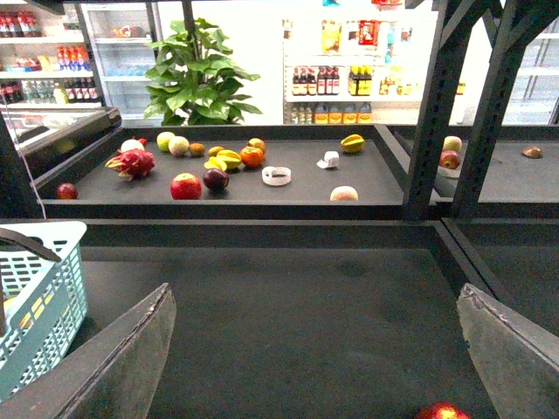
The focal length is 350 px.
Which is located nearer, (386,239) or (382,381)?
(382,381)

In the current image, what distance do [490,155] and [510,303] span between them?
0.36m

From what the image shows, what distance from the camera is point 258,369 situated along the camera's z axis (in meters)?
0.58

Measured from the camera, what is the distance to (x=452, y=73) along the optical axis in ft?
2.24

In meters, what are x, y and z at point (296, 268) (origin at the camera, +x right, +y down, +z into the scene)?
(0.038, 0.126, 0.800)

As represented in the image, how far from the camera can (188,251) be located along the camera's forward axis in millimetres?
861

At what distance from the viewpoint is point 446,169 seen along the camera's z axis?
4.015ft

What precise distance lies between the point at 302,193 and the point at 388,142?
455mm

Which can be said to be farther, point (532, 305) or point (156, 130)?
point (156, 130)

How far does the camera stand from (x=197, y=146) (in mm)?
1457

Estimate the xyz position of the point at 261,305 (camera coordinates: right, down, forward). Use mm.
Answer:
(-38, 186, 707)

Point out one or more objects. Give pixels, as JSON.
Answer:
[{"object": "red fruit", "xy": [441, 410]}]

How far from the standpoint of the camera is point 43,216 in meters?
0.96

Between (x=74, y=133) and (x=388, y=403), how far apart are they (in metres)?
1.41

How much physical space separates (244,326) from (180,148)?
993 millimetres

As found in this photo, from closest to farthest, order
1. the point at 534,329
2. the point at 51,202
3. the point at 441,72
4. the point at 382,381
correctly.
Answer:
the point at 534,329 < the point at 382,381 < the point at 441,72 < the point at 51,202

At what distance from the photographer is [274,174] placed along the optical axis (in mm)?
1200

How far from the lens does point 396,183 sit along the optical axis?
1149 millimetres
